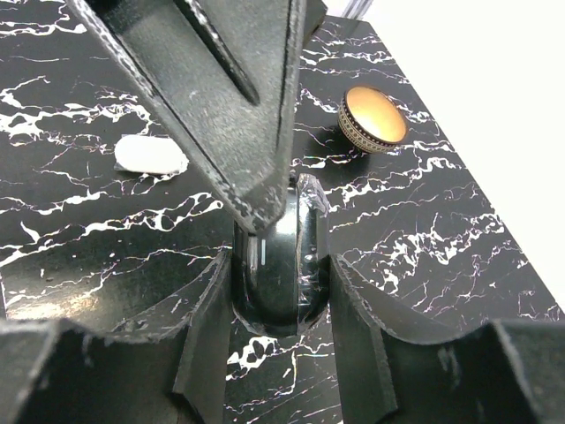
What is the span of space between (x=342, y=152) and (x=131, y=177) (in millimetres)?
301

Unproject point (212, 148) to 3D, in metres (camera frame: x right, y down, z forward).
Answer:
(-0.020, -0.018, 0.094)

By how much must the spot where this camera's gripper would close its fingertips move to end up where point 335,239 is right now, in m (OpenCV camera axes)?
(0.063, 0.011, 0.285)

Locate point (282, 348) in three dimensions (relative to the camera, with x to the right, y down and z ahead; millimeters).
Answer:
(-4, 131, 341)

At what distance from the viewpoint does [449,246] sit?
52.3cm

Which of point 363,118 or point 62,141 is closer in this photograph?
point 62,141

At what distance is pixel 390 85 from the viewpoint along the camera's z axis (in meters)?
0.677

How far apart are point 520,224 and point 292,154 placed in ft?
1.414

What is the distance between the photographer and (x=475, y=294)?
49.6 centimetres

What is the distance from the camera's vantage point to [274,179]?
3.86 inches

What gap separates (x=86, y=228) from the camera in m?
0.316

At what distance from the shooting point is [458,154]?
0.665m

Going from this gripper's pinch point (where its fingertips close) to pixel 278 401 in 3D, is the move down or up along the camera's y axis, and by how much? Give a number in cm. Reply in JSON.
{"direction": "down", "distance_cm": 15.1}

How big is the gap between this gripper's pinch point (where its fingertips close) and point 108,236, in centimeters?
23.8

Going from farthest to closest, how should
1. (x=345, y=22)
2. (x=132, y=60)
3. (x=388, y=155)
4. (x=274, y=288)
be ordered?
1. (x=345, y=22)
2. (x=388, y=155)
3. (x=274, y=288)
4. (x=132, y=60)

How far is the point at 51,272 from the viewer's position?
0.946 ft

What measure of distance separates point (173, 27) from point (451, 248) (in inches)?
20.62

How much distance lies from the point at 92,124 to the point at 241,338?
1.220 ft

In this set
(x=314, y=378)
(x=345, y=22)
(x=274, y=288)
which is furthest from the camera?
(x=345, y=22)

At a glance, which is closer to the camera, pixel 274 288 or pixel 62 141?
pixel 274 288

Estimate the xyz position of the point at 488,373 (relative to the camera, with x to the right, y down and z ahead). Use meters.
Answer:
(0.019, 0.015, 0.032)

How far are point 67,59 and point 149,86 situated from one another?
40.0 cm

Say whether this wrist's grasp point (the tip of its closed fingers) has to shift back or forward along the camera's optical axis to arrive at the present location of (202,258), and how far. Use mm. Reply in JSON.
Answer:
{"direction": "forward", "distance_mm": 201}

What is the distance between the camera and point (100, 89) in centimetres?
39.3

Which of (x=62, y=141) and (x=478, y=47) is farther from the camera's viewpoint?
(x=478, y=47)

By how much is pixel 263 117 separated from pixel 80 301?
0.272 m

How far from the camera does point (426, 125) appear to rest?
2.177 feet
